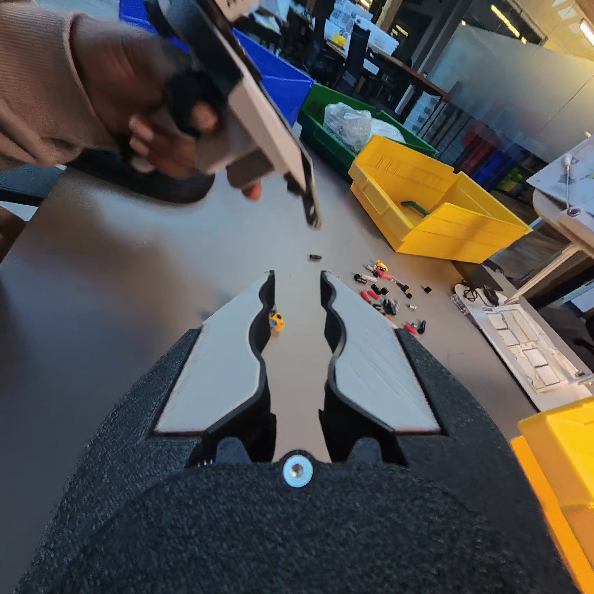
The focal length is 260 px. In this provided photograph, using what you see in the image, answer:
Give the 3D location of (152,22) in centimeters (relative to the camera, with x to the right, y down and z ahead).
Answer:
(-10.1, -19.2, 18.9)

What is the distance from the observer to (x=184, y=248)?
254 mm

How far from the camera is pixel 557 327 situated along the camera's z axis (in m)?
2.376

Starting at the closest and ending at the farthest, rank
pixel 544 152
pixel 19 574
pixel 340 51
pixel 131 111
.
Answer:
pixel 19 574 → pixel 131 111 → pixel 544 152 → pixel 340 51

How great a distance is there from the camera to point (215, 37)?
135mm

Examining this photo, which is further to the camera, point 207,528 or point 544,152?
point 544,152

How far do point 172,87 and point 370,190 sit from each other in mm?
368

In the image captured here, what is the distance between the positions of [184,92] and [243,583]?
0.203m

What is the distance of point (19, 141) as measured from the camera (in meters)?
0.200

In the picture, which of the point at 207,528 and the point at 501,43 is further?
the point at 501,43

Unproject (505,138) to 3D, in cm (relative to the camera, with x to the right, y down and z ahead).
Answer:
(301.8, -228.8, 380.5)

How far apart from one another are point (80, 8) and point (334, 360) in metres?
4.349

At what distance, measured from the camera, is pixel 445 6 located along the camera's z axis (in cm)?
474.4

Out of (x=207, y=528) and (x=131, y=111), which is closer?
(x=207, y=528)

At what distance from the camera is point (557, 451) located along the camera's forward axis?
0.207 metres

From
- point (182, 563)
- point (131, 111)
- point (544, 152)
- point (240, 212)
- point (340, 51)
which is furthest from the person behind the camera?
point (340, 51)

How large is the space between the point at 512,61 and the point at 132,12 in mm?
5538

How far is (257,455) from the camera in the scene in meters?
0.164

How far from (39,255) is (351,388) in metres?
0.240

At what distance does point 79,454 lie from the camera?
134 mm

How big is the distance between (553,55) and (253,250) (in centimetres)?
540.4

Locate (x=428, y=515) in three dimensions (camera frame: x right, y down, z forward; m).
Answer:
(0.023, 0.038, 0.045)

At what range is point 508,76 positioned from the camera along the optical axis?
3767mm
